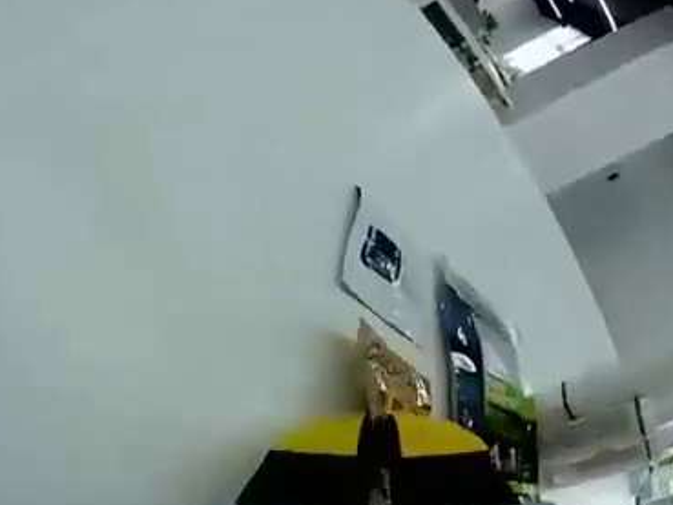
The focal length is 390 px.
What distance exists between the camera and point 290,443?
0.297 ft

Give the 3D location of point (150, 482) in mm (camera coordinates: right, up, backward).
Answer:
(-43, -52, -68)

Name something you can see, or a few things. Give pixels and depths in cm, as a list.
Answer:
- white card (380,257): 17.7 cm
- white tabletop (84,194): 8.4 cm
- wide table (84,232): 8.1 cm
- dark green packet (482,371): 19.7 cm

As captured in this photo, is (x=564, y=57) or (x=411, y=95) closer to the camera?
(x=411, y=95)

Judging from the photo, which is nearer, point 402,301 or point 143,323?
point 143,323

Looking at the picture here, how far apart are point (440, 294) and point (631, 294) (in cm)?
285.0

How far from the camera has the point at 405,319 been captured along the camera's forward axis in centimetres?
17.2

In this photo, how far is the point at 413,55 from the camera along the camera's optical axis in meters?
0.428

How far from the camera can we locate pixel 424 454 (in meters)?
0.082

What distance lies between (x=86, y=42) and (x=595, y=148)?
2.961 meters

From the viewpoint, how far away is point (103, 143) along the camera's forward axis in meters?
0.092

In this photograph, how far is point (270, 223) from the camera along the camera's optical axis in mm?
134

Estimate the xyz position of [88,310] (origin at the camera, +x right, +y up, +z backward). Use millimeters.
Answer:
(-58, -14, -75)

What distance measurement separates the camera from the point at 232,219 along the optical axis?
0.397ft

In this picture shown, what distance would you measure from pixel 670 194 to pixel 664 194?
5.3cm

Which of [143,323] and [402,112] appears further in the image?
[402,112]

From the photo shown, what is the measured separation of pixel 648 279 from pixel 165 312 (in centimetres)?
305.6

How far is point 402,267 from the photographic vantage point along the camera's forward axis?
0.189 meters
